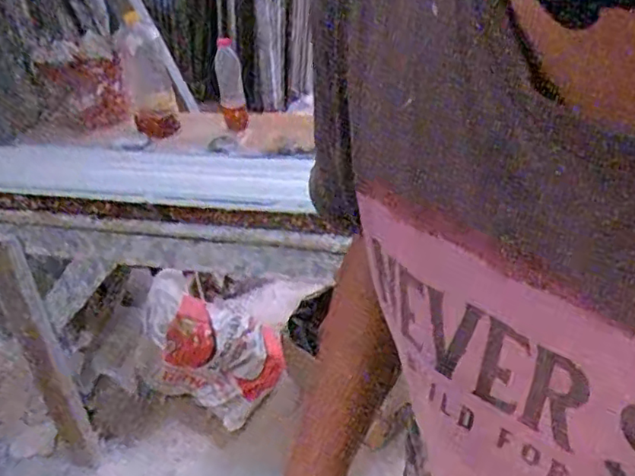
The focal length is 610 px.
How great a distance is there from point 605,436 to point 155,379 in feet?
5.470

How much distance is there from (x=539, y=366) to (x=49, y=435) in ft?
6.284

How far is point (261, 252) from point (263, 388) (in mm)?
859

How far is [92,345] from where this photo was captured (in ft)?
5.368

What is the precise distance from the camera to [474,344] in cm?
27.2

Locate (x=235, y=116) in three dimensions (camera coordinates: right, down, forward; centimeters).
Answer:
(-21.1, -31.2, 157.7)

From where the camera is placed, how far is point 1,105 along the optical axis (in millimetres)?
1441

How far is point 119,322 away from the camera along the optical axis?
169.5cm

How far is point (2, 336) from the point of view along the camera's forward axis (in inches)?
77.57

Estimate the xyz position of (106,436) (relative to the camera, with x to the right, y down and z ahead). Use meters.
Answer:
(-0.572, 0.541, 1.675)

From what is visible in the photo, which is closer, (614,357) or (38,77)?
(614,357)

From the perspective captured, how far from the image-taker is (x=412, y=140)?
0.271m

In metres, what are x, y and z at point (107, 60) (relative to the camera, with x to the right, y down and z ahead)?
(-0.552, -0.467, 1.621)

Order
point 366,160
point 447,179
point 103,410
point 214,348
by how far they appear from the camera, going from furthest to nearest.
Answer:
point 214,348 → point 103,410 → point 366,160 → point 447,179

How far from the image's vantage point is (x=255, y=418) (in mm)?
1829

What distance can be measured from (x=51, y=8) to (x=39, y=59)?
0.653ft

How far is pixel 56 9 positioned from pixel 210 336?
100.3 centimetres

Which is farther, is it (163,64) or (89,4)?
(89,4)

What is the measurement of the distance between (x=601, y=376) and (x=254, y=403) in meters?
1.709

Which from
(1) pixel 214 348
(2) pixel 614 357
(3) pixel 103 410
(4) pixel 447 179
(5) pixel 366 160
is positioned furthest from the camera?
(1) pixel 214 348

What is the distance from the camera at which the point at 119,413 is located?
169.7 centimetres

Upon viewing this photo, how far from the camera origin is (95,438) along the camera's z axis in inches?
65.23

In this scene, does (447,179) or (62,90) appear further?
(62,90)
